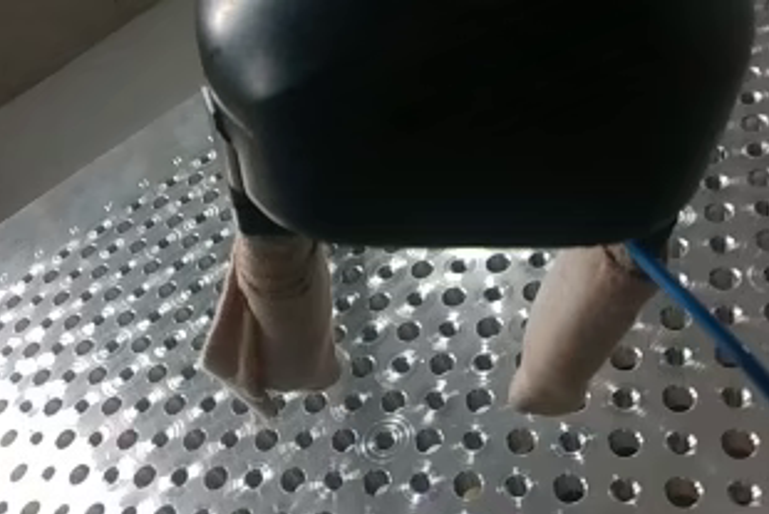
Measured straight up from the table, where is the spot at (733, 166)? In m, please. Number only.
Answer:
0.000
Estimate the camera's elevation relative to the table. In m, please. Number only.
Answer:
0.191
